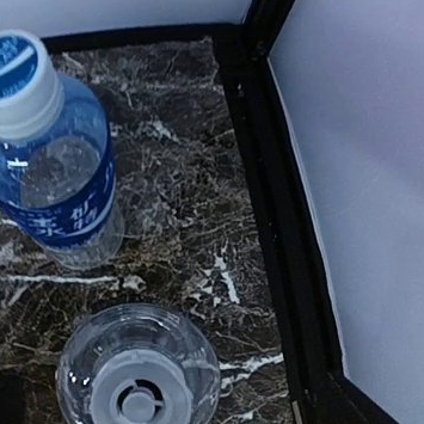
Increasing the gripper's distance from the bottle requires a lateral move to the right.
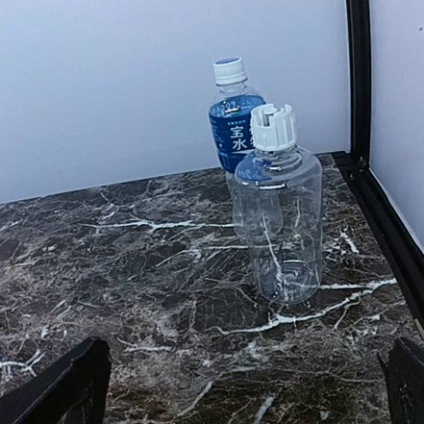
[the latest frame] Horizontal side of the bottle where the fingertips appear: left
